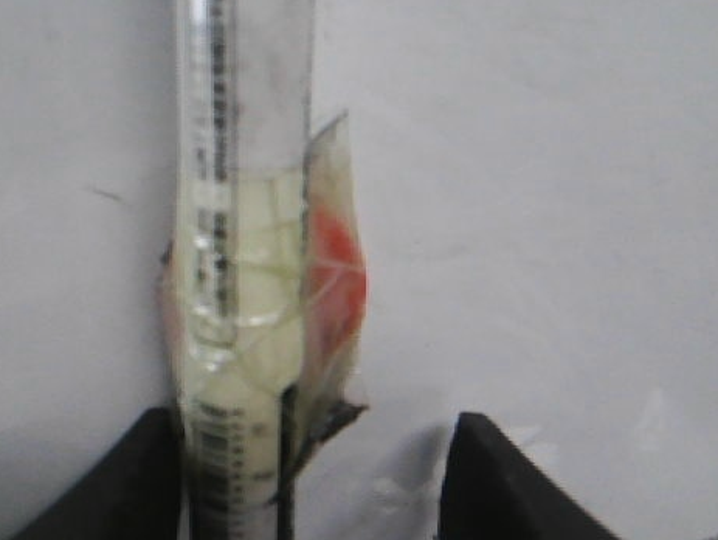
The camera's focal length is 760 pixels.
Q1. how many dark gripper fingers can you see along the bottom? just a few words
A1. two gripper fingers

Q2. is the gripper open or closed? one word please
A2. open

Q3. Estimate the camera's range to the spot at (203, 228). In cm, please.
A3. about 8.5 centimetres

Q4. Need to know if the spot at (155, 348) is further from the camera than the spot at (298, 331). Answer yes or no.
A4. yes

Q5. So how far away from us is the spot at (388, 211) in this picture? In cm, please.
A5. about 12.0 centimetres

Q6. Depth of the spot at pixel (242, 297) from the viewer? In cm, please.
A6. about 8.7 centimetres

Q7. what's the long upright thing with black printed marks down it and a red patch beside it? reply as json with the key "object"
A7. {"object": "clear tube or pen-like stick"}

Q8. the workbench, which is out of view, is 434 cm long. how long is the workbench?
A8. the workbench is 434 cm long.

